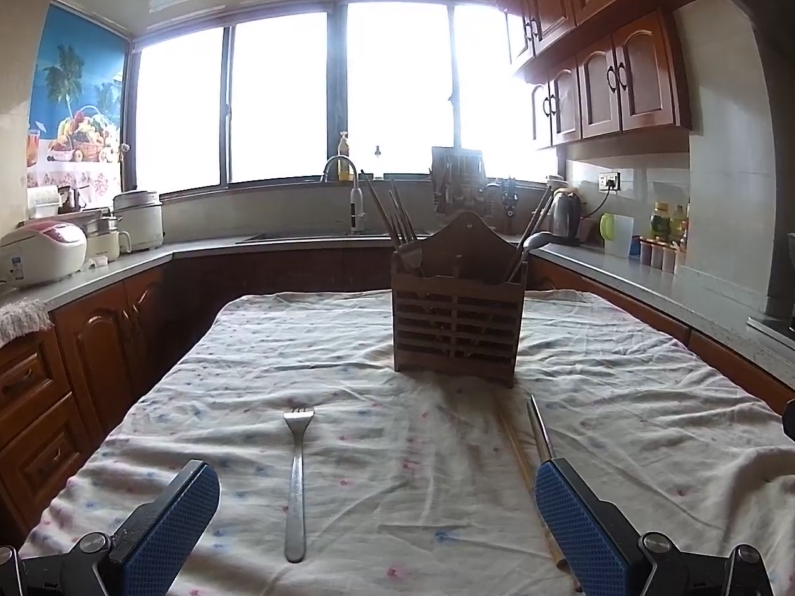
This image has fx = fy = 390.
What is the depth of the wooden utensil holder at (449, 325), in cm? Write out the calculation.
Real size: about 14.5 cm
Opposite edges: (392, 317), (521, 326)
Apparent size = sqrt((521 - 392)^2 + (326 - 317)^2) = 129 px
Depth = focal length * real size / apparent size = 390 * 14.5 / 129 = 43.8 cm
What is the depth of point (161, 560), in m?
0.069
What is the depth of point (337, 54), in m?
1.735
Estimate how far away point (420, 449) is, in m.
0.312
